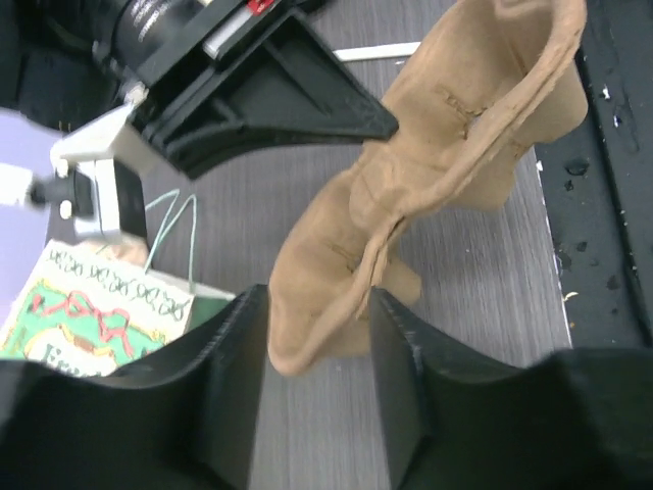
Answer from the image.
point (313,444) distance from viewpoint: 13.2 in.
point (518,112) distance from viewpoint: 5.2 in.
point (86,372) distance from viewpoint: 13.0 in.
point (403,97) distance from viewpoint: 8.5 in.
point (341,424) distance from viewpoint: 12.9 in.
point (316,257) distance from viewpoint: 10.1 in.
